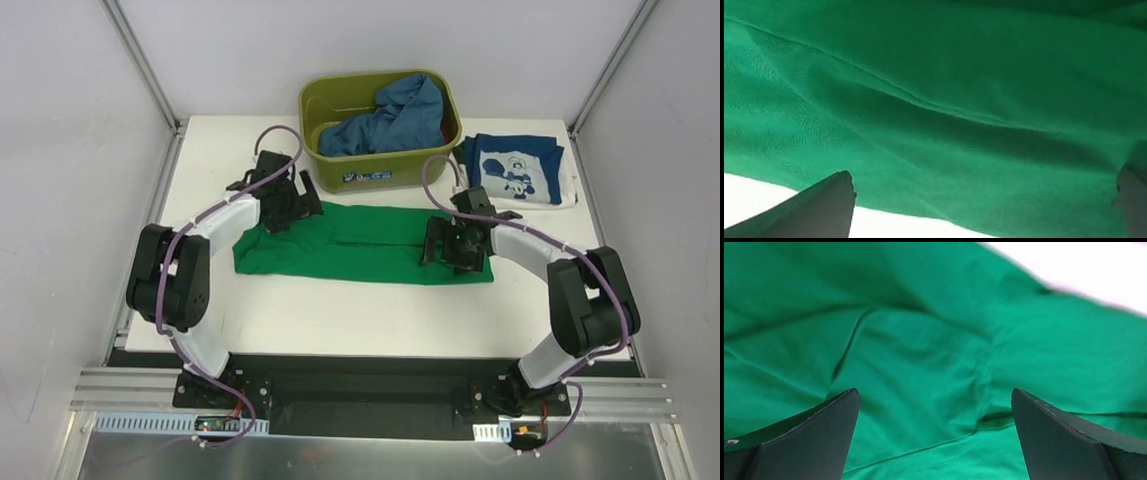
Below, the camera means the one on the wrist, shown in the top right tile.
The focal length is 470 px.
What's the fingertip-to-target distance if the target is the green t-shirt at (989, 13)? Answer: 51 mm
